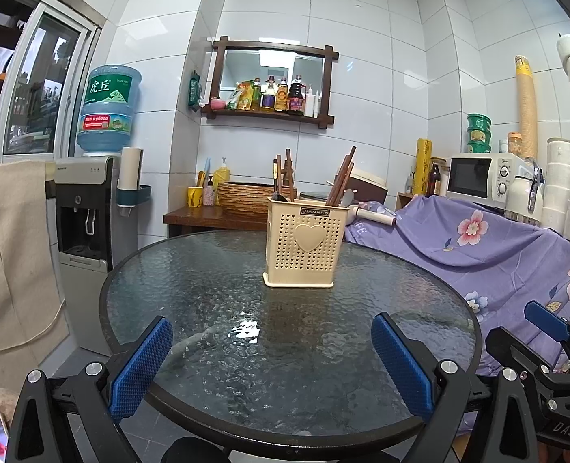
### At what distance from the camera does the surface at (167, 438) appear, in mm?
590

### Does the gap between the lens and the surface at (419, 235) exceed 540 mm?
Yep

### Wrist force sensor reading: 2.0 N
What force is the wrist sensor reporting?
The wrist force sensor reports 2.0 N.

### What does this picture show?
Robot grippers with blue pads reach over a round glass table holding a cream basket, in a white-tiled kitchen with a water dispenser and a microwave.

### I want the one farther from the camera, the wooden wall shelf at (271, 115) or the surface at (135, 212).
wooden wall shelf at (271, 115)

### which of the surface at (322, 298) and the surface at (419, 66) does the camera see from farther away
surface at (419, 66)

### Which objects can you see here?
Round table, basket, water dispenser, microwave, bottles, mirror, purple cloth, grippers

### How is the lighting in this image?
Bright and even, with some reflections

